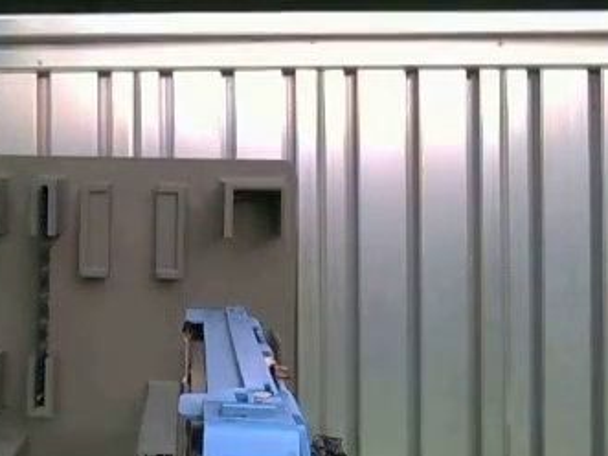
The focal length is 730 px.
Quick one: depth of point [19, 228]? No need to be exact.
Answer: 44 cm
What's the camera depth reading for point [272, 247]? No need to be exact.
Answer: 47 cm
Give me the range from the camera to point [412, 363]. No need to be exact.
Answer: 49 cm
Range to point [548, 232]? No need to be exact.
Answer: 50 cm
